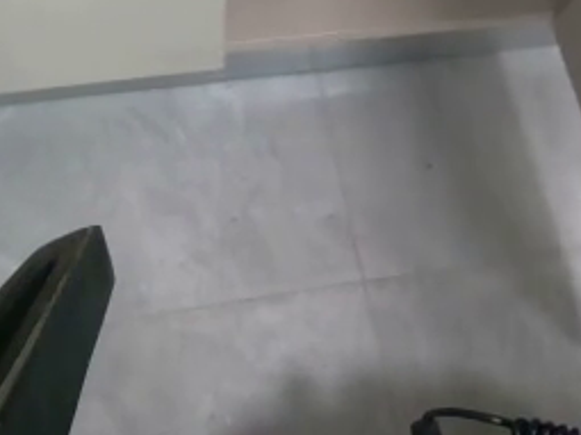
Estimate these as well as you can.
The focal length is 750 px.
From where the picture was taken, point (288, 219) is about 83.4 cm away.
Between point (541, 85) and point (404, 28), the one that lies farther from the camera is point (541, 85).
A straight line from point (447, 160) to point (288, 219) would be 20.9 cm long.
The picture puts point (28, 142) at a depth of 82.2 cm.
In camera coordinates, point (447, 160) has a depth of 88.2 cm.
Between point (541, 85) and point (404, 28), the distance is 25.2 cm.
Point (472, 335) has a depth from the camera of 81.1 cm.
